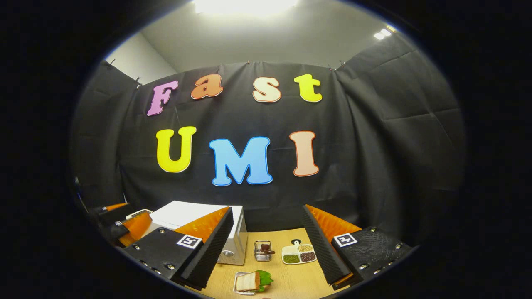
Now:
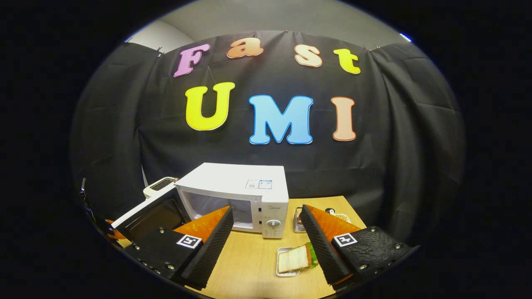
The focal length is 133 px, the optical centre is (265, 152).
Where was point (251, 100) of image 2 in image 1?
[211, 145]
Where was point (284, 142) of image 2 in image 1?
[244, 183]
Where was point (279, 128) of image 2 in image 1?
[238, 170]
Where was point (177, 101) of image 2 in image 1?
[150, 141]
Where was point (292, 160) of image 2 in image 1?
[254, 198]
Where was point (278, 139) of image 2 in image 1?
[239, 181]
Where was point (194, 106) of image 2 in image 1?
[163, 149]
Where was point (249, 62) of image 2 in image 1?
[210, 103]
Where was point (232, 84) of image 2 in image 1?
[193, 129]
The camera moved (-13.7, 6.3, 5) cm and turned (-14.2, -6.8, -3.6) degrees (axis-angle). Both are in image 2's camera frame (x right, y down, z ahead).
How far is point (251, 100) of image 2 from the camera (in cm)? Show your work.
In image 1: (211, 145)
Lens distortion: too large to triangulate
Estimated depth ≈ 64.2 cm
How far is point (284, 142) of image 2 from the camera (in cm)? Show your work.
In image 1: (244, 183)
Lens distortion: too large to triangulate
Estimated depth ≈ 68.9 cm
